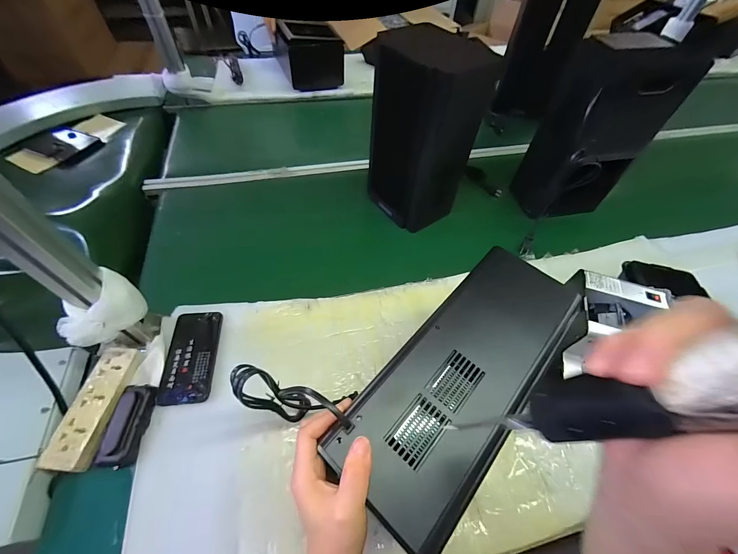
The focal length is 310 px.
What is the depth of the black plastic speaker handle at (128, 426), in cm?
44.3
